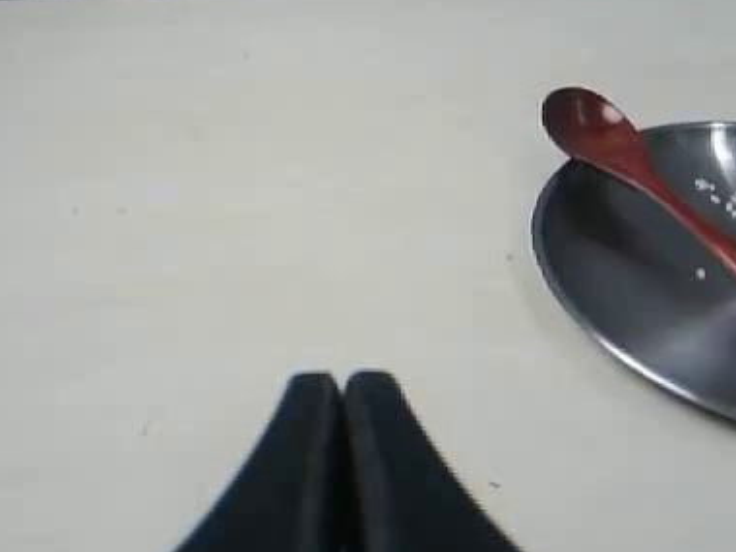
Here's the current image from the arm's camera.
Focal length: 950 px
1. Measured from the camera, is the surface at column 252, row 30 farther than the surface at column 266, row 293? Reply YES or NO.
YES
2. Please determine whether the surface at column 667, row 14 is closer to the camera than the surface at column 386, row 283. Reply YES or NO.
NO
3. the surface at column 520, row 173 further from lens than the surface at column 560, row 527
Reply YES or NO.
YES
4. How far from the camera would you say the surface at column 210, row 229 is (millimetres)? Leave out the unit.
431
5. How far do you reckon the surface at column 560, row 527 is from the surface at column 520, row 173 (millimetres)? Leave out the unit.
203
